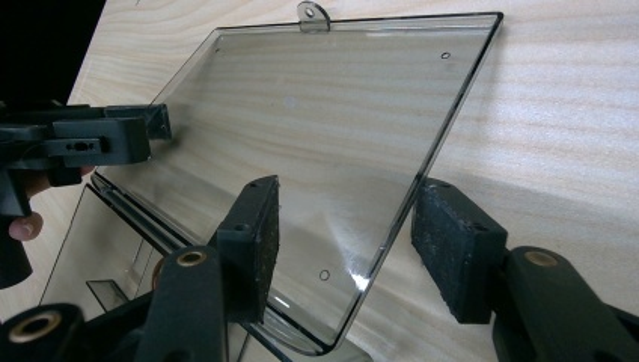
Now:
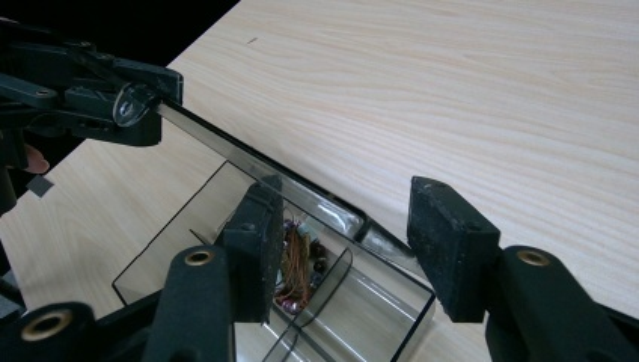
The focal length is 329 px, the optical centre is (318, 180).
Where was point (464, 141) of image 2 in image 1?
[392, 22]
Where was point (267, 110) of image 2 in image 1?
[160, 86]
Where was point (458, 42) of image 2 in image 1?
out of view
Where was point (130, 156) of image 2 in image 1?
[65, 192]
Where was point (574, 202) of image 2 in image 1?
[619, 64]
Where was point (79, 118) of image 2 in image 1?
moved
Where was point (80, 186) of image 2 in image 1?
[37, 240]
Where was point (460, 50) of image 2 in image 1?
out of view
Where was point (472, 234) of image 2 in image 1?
on the gripper
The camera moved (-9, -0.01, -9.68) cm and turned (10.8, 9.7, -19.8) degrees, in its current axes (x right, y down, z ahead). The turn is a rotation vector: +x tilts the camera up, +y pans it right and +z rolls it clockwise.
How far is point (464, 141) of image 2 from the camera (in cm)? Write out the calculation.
In image 1: (392, 22)
Lens distortion: small
Without the rotation = (392, 22) rotated by (-10.8, -9.7, 19.8) degrees = (368, 117)
Disparity in x = 368 - 464 = -96 px
Pixels from centre = 368 - 318 = 50 px
Depth = (focal length * move right - pixels from centre * move ahead) / disparity = (329 * (-9) - 50 * (-9.68)) / (-96) = (-2961 - (-484)) / (-96) = -2477 / (-96) = 25.8 cm
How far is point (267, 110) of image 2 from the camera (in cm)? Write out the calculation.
In image 1: (160, 86)
Lens distortion: small
Without the rotation = (160, 86) rotated by (-10.8, -9.7, 19.8) degrees = (130, 85)
Disparity in x = 130 - 267 = -137 px
Pixels from centre = 130 - 318 = -188 px
Depth = (focal length * move right - pixels from centre * move ahead) / disparity = (329 * (-9) - (-188) * (-9.68)) / (-137) = (-2961 - 1819.84) / (-137) = -4780.84 / (-137) = 34.9 cm
